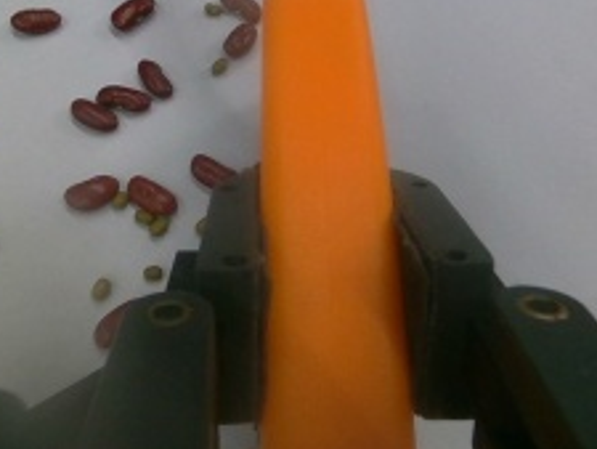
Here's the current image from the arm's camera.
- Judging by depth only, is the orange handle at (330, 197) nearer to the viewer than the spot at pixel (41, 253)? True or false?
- True
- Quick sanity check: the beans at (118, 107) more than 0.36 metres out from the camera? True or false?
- False
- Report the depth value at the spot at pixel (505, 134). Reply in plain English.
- From the lens, the spot at pixel (505, 134) is about 0.194 metres away.
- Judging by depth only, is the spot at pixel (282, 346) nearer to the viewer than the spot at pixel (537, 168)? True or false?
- True
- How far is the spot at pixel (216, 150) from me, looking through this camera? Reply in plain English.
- The spot at pixel (216, 150) sits 0.172 metres from the camera.
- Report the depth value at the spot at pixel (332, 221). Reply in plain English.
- From the viewpoint of this photo, the spot at pixel (332, 221) is 0.082 metres away.
